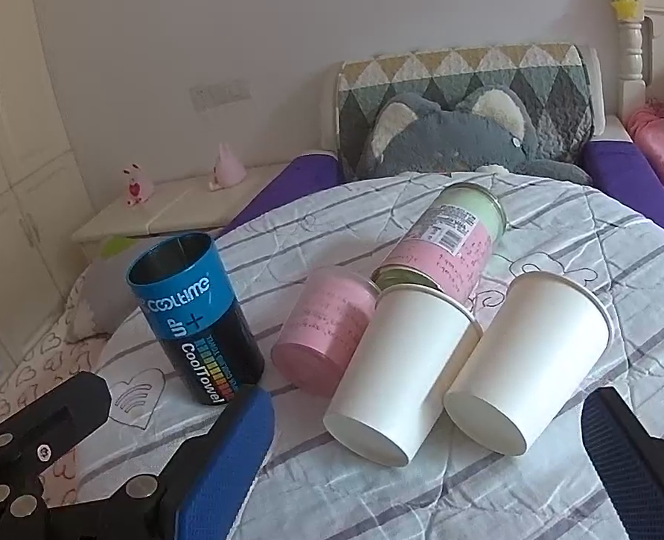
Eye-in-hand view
Question: what is distance of the pink-and-green can located at column 449, row 238 to the camera
Answer: 32.4 centimetres

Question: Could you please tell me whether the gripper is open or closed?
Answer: It is open.

Question: Depth estimate for point column 617, row 229, please.
Answer: 37.8 centimetres

Question: How far is point column 95, row 220 from where the picture was taken?
Answer: 171.4 centimetres

Question: Guess how far point column 85, row 302 is from the lens.
Answer: 131.3 centimetres

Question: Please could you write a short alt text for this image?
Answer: A gripper reaches toward cups and cylindrical containers on a striped white quilt in a bedroom.

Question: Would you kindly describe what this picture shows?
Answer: Seen from between a gripper's dark blue-padded jaws, two white cups, a blue and black cylinder and pink containers rest on a striped white quilted cover, with a grey plush toy or cushion in front of a patterned headboard behind them.

